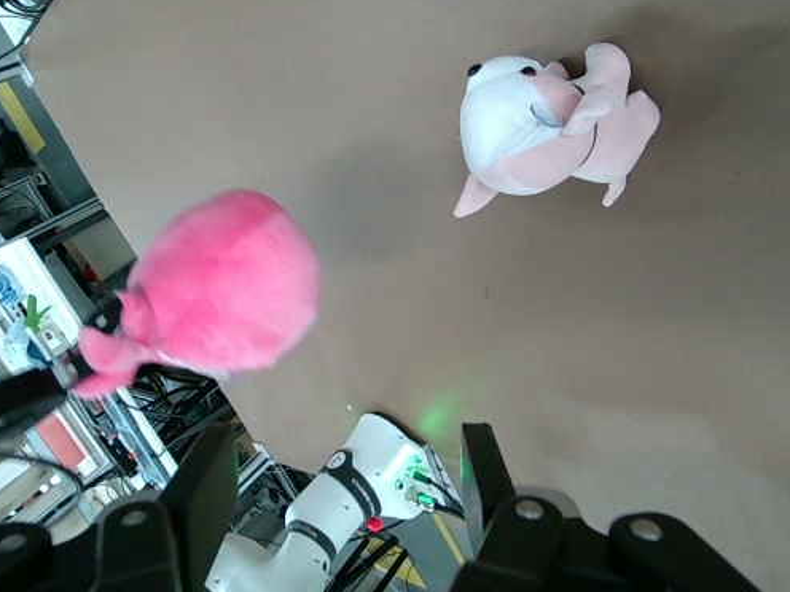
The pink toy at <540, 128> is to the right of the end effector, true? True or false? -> True.
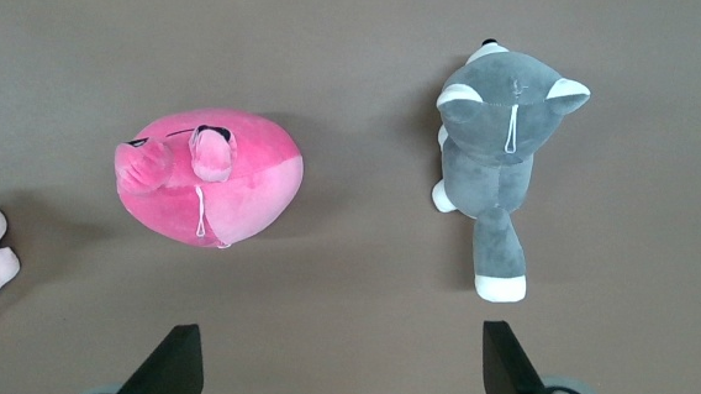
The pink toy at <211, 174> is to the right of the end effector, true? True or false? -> False.
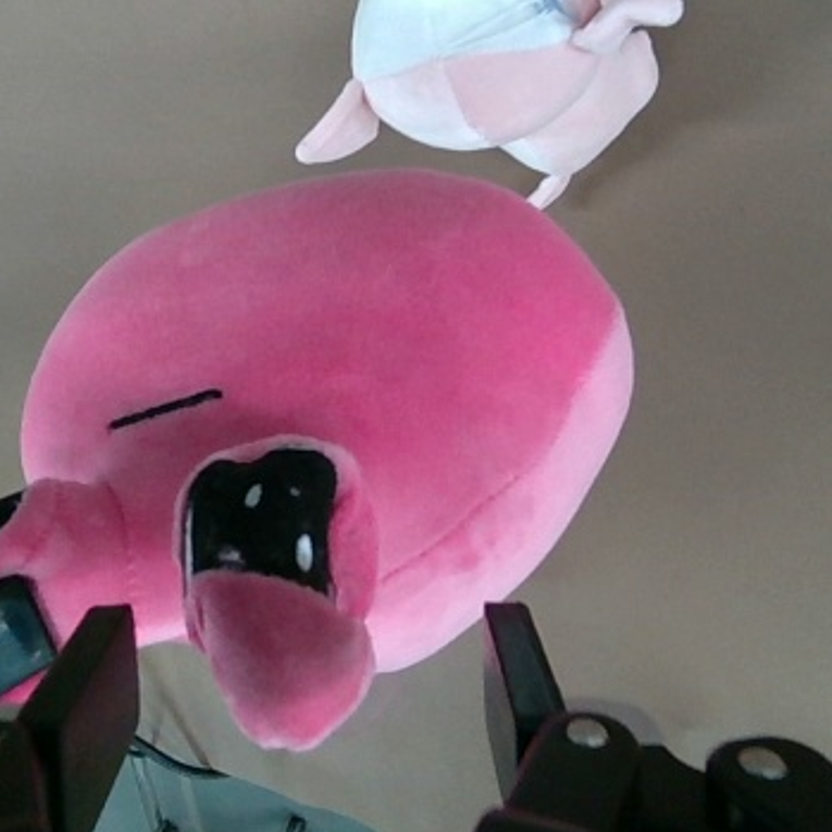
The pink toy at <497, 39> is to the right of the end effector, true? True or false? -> True.
